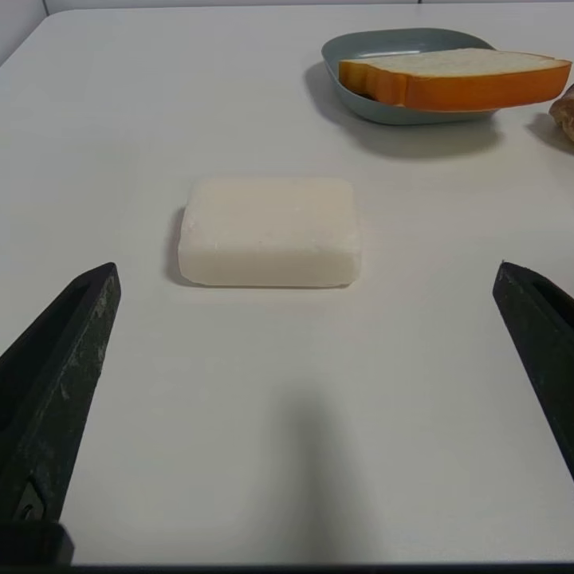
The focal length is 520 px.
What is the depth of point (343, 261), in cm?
23.3
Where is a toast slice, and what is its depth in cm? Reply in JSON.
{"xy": [457, 72], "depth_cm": 28.2}
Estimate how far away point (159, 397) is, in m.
0.206
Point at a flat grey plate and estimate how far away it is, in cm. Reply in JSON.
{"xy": [392, 40], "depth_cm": 42.1}
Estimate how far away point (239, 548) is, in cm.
16.4
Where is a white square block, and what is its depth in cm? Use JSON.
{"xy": [270, 232], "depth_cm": 23.8}
